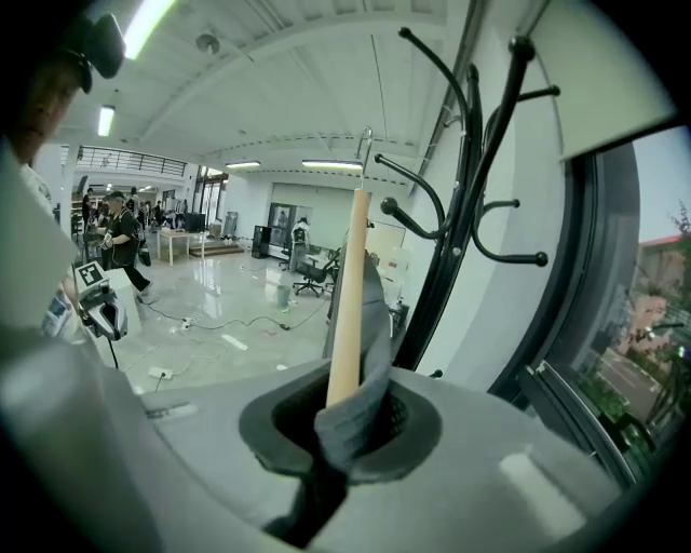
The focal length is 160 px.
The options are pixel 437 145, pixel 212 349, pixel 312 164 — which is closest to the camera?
pixel 212 349

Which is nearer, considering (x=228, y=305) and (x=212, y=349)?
(x=212, y=349)

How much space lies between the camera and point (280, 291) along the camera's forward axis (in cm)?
249.6

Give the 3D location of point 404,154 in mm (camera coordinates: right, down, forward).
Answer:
(934, -1957, 2212)

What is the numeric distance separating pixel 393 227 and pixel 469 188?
3.974 metres

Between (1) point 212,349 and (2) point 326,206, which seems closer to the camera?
(1) point 212,349

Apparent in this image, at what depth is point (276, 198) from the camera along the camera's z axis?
14.510 ft

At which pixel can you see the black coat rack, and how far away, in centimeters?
(466, 205), 19.2 centimeters

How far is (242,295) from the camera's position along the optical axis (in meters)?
2.450

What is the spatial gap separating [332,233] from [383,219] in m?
1.423

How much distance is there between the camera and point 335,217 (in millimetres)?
4262

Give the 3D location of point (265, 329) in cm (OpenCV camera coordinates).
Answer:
(-101.5, 67.8, 184.7)

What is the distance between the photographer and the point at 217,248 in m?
3.984

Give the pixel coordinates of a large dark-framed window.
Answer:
[636, 356]

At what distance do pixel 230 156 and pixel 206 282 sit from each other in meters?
3.221

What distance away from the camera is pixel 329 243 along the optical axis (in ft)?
14.411

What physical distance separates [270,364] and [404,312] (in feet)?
4.376

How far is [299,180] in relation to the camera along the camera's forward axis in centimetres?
416.7

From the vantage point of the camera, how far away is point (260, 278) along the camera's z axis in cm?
330.4
